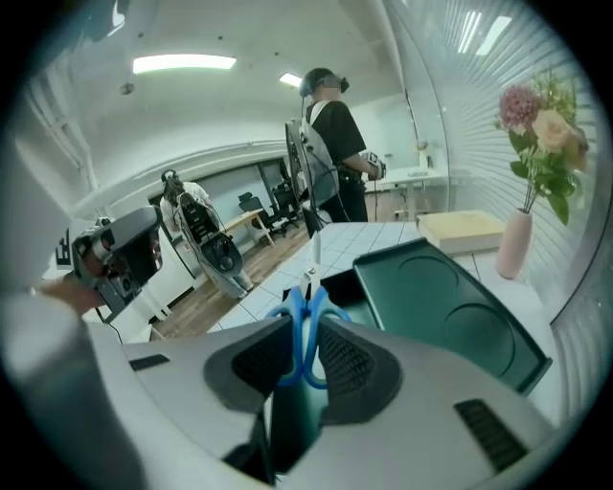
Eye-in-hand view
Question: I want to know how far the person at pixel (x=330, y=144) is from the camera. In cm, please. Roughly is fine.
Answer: 54 cm

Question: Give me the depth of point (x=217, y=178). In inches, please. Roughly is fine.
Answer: 112 in

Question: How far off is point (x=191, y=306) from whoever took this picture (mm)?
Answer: 1887 mm

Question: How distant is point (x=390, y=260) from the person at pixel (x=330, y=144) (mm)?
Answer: 569 mm

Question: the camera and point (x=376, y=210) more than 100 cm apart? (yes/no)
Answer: yes

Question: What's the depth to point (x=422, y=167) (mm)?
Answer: 1379 mm

